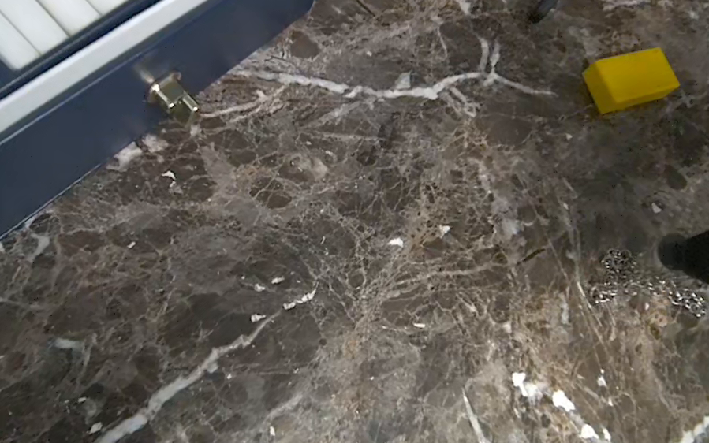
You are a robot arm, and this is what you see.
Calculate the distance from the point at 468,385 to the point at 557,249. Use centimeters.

9.4 cm

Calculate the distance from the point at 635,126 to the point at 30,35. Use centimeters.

34.3 cm

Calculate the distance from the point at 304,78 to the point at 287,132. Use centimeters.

3.3 cm

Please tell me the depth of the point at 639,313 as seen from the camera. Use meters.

0.309 m

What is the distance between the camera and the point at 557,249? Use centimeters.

30.4 cm

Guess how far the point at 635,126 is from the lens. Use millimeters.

358 mm

